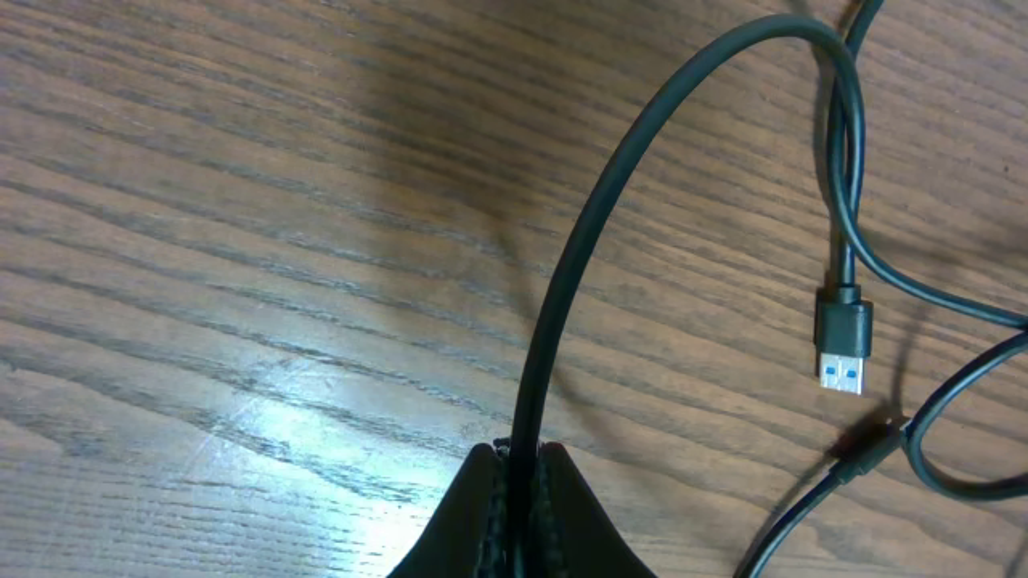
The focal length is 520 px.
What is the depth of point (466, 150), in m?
0.141
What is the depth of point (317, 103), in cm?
13.3
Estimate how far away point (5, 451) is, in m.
0.136
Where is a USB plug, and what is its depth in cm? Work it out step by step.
Pixel: (844, 312)
Edges: (840, 390), (846, 285)
Span in pixels = sqrt((846 - 840)^2 + (390 - 285)^2) = 105 px
Real span: about 3.5 cm
Distance from the camera = focal length * real span / span in pixels = 520 * 3.5 / 105 = 17.3 cm
